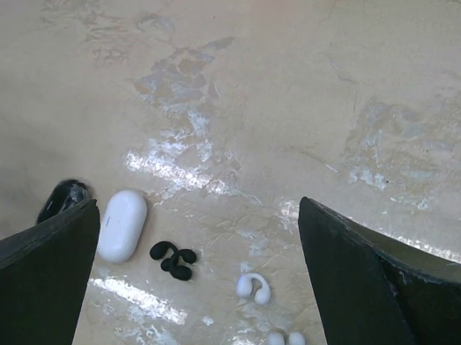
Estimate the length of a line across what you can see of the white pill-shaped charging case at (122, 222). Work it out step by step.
Physical size ≈ 6.6 cm
Opposite edges: (110, 261), (132, 190)
Apparent size = sqrt((132 - 110)^2 + (261 - 190)^2) = 74 px
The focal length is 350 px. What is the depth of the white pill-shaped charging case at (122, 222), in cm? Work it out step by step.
Distance = focal length * physical size / apparent size = 350 * 6.6 / 74 = 31.2 cm
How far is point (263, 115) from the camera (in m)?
0.327
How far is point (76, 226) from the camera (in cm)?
12.1
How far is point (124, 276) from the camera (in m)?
0.319
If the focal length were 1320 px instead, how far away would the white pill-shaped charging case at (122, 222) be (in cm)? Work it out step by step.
Distance = focal length * physical size / apparent size = 1320 * 6.6 / 74 = 117.7 cm
